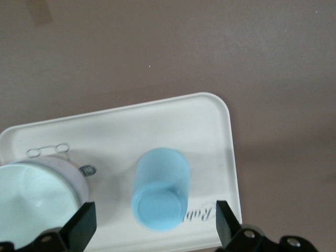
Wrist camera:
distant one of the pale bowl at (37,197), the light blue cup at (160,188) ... the pale bowl
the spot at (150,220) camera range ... 19.7 cm
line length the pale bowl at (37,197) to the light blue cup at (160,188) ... 19.0 cm
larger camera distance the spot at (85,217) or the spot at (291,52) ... the spot at (291,52)
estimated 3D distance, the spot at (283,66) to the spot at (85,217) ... 27.0 cm
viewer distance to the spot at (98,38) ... 24.6 cm
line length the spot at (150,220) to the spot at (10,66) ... 25.2 cm
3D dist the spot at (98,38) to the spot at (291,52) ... 24.0 cm
